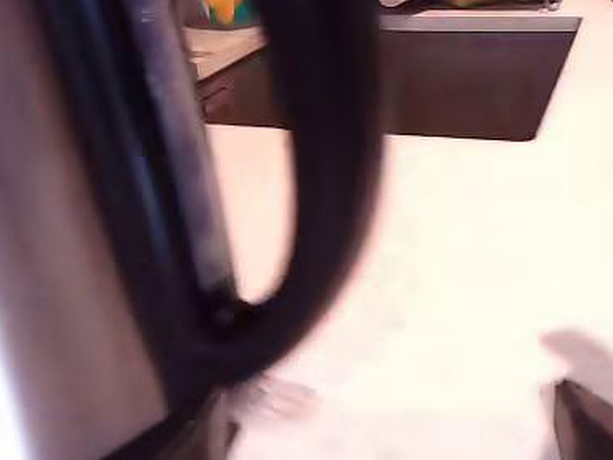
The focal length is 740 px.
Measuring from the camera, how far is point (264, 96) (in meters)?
0.73

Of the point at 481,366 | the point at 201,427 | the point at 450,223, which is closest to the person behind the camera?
the point at 201,427

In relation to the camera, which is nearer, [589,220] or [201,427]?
[201,427]

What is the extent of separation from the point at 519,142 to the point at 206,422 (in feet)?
1.57

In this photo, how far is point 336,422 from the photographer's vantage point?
11.72 inches

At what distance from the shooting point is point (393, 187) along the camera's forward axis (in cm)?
50.7

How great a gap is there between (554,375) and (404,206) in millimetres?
189

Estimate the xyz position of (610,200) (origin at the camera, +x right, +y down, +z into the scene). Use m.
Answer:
(0.190, -0.019, 0.454)

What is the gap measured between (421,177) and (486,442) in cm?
26.8

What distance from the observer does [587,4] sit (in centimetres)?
79.6

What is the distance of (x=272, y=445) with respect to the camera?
29.0 centimetres

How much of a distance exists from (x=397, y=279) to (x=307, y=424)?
0.12 m

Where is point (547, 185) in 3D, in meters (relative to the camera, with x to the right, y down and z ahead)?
(0.159, -0.030, 0.482)

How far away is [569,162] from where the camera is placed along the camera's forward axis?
51.2 cm

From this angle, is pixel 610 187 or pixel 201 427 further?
pixel 610 187

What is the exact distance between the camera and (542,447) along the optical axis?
271 mm

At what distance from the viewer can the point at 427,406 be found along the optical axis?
30.0cm
